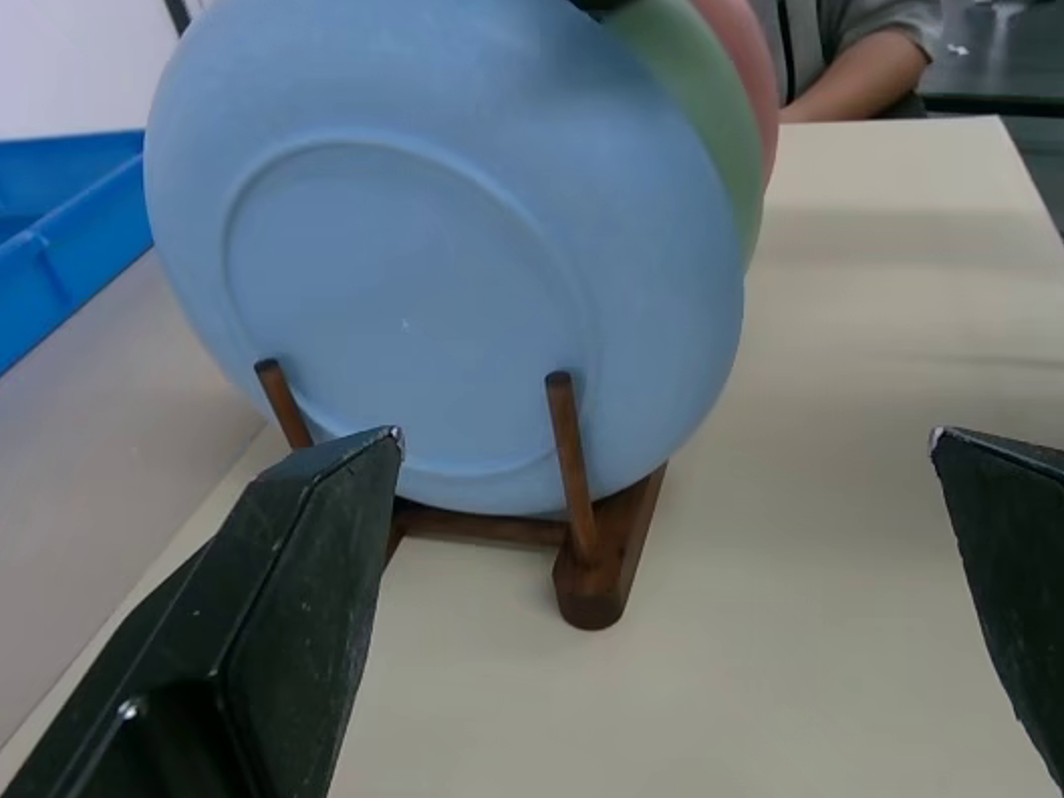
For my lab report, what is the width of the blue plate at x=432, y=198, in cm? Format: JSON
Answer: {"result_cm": 17.8}
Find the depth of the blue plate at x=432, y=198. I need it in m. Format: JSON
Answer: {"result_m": 0.204}
